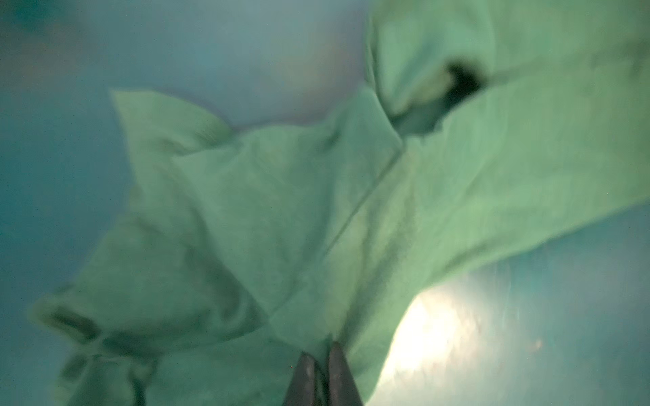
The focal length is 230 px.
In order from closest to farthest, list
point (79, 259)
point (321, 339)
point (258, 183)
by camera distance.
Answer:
point (321, 339) < point (258, 183) < point (79, 259)

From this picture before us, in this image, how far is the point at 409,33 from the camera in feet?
0.472

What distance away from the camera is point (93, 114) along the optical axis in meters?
0.166

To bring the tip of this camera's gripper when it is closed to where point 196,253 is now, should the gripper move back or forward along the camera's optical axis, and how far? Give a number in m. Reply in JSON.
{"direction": "forward", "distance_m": 0.055}

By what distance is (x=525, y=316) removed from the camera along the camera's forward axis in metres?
0.170

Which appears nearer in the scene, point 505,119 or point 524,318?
point 505,119

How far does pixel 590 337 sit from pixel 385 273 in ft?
0.618

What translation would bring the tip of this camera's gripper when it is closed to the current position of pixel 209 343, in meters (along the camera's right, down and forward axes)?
(-0.069, 0.023, 0.047)

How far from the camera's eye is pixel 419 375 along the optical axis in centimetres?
16.7

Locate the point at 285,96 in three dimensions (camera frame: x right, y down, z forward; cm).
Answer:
(-2.7, -8.2, 16.9)

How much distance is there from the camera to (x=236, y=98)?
168 millimetres

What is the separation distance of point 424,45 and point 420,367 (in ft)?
0.670

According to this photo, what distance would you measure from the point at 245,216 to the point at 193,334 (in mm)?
79

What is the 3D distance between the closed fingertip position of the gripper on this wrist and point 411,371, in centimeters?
11.3

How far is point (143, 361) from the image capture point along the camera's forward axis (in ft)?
0.472

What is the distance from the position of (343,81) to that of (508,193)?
13.5 cm

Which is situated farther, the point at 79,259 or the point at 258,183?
the point at 79,259

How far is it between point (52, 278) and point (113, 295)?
0.061 metres

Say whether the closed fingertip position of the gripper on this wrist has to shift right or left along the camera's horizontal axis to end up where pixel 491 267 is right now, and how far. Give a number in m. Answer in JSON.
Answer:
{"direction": "right", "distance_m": 0.127}

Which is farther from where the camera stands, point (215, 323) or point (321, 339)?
point (215, 323)

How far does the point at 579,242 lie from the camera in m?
0.170

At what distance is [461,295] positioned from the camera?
0.169m

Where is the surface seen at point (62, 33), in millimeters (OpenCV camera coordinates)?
(-190, -125, 167)

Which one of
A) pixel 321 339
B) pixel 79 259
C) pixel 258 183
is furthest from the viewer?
pixel 79 259

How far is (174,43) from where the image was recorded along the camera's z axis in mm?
169

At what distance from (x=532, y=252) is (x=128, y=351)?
0.942 feet

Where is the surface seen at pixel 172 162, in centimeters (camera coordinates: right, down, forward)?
(-9.6, -3.2, 14.6)
